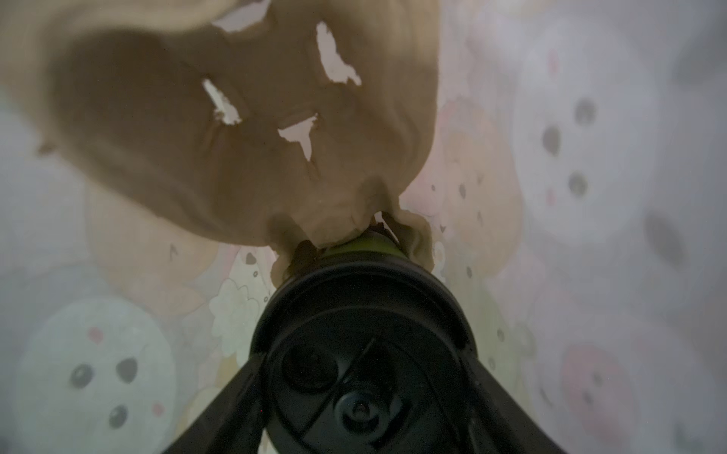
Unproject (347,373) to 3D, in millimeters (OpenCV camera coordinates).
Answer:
(-3, 40, 72)

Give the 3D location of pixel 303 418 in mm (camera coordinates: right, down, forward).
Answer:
(-16, 53, 74)

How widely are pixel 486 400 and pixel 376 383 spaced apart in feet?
0.089

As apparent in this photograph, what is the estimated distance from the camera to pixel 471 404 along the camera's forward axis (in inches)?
2.58

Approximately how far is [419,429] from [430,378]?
0.015 metres

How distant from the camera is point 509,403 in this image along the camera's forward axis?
0.059m

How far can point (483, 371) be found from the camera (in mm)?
70

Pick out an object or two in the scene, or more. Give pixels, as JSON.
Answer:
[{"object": "brown pulp carrier", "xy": [236, 138]}, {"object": "black lid", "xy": [354, 314]}, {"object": "dark green cup", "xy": [361, 245]}]

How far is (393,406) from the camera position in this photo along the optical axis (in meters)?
0.072

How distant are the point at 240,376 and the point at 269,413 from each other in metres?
0.012

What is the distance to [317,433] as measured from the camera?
74 millimetres

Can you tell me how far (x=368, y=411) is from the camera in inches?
2.80

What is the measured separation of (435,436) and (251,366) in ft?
0.182

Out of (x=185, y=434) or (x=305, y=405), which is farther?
(x=305, y=405)

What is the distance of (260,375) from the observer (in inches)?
2.79

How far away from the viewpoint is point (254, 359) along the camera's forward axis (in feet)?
0.241
